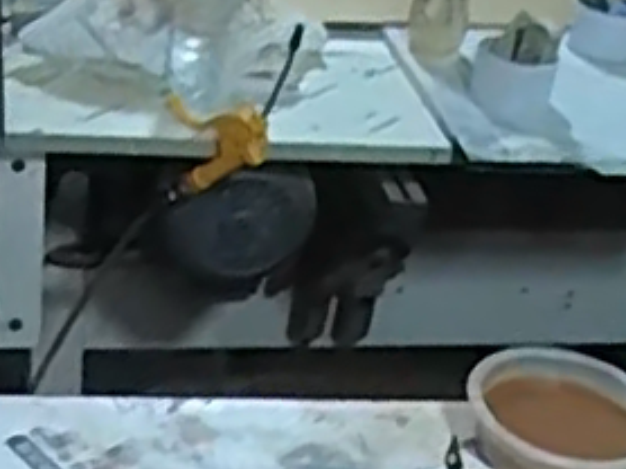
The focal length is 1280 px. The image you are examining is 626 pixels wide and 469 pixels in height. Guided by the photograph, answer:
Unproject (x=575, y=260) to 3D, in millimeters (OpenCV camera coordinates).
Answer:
(385, 39, 1907)

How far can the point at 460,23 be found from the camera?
1.412m

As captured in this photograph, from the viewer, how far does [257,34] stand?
1297mm

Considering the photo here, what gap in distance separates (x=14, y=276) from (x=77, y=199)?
0.354m

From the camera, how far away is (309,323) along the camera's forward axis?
182.7 cm

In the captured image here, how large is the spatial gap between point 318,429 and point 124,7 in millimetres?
638

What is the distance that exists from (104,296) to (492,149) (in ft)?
2.215

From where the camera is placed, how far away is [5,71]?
128.2 centimetres

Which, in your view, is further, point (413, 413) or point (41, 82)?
point (41, 82)

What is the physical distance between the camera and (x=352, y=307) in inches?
70.80

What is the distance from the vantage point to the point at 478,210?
1.789 m

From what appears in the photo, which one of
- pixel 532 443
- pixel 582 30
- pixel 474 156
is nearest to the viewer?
pixel 532 443

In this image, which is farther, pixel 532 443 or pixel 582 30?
pixel 582 30

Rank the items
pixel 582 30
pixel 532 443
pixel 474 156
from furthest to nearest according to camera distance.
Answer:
1. pixel 582 30
2. pixel 474 156
3. pixel 532 443

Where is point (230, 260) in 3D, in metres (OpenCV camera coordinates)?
(-0.085, 0.027, 1.326)

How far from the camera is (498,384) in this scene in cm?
89.1

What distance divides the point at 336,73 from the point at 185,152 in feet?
0.822

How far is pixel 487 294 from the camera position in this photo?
1.894 m

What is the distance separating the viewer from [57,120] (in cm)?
121.8

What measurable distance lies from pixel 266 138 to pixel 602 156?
32.6cm

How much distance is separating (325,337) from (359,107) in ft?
1.896

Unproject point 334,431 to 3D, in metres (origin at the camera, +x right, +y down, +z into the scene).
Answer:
(0.014, 0.133, 0.862)
